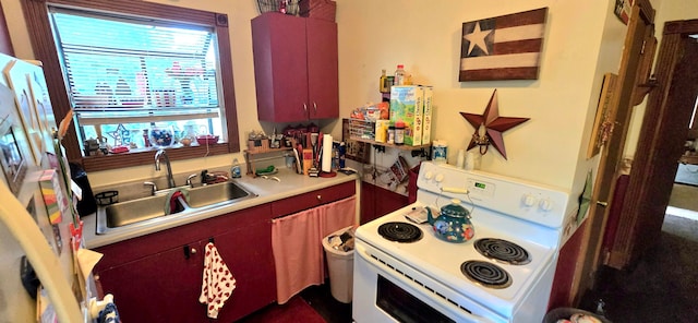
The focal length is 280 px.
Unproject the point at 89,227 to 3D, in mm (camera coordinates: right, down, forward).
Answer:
(-1217, 310, 1328)

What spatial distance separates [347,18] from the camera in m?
2.09

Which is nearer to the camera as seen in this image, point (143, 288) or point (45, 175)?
point (45, 175)

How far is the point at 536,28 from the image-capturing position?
1161 mm

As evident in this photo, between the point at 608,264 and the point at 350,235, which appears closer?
the point at 350,235

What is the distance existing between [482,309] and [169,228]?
1420 mm

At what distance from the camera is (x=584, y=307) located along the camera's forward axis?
1924 millimetres

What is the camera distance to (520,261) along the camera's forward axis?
1120 millimetres

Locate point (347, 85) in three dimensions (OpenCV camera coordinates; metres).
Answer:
(-0.01, -0.59, 2.19)

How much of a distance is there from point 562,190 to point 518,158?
8.7 inches

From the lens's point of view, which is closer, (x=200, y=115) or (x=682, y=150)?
(x=200, y=115)

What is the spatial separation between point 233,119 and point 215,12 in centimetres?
70

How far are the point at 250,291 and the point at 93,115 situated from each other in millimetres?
1407

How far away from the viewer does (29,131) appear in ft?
1.61

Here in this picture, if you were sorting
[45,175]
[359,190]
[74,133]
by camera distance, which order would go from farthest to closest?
[359,190] → [74,133] → [45,175]

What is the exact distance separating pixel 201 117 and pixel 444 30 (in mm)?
1704

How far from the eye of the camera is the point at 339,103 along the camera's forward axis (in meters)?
2.29

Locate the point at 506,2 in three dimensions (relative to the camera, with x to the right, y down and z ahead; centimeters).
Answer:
(70, -70, 125)

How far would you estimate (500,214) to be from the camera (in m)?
1.35

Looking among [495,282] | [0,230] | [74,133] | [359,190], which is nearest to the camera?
[0,230]

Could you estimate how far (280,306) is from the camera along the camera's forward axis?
1.98m

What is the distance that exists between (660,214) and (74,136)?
450cm

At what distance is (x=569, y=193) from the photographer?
118cm
